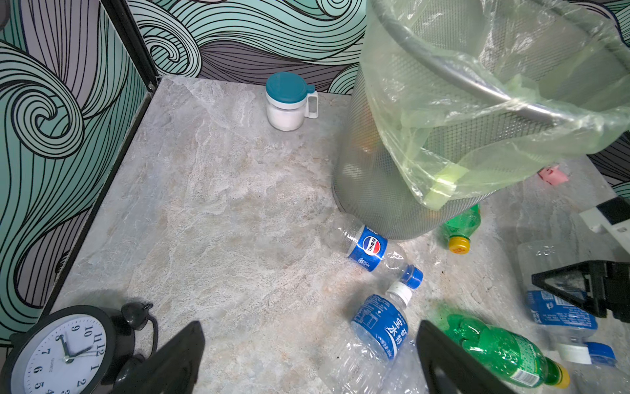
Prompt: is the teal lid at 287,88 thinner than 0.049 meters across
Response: No.

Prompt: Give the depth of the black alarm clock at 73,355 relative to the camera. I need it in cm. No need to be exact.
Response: 25

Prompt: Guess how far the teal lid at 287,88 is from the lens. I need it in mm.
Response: 440

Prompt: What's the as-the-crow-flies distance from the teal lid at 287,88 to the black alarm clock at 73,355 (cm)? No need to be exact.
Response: 48

